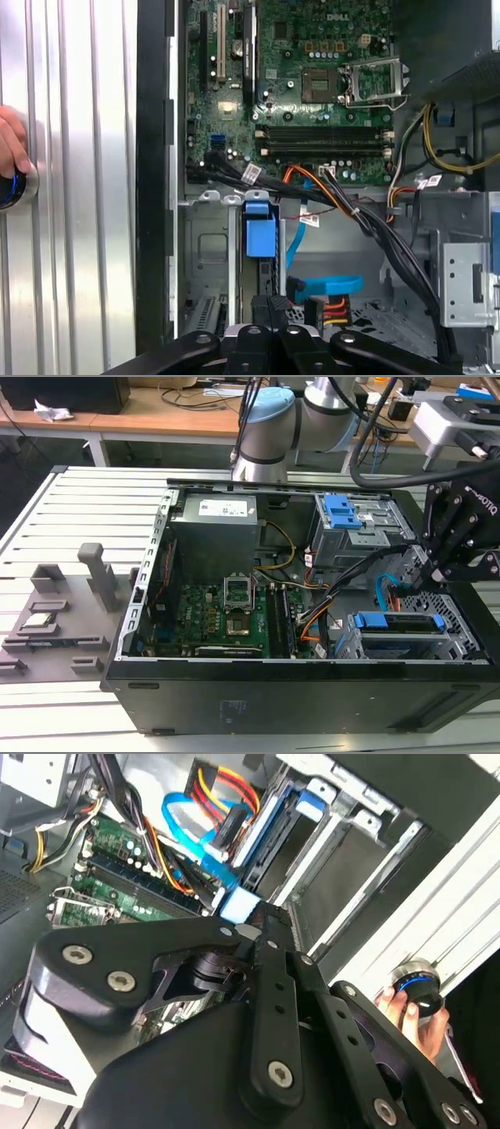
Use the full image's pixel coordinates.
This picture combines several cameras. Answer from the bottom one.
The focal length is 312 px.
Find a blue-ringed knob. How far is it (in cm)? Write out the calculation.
Position in the image: (416, 982)
Edges: (404, 962), (435, 1012)
Span in pixels = √((435 - 404)² + (1012 - 962)²) = 59 px
True span ≈ 7.6 cm
Depth = focal length · true span / span in pixels = 312 · 7.6 / 59 = 40.2 cm
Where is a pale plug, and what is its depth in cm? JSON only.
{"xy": [238, 903], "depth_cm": 22.1}
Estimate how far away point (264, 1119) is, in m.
0.06
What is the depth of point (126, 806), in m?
0.26
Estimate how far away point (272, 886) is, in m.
0.22
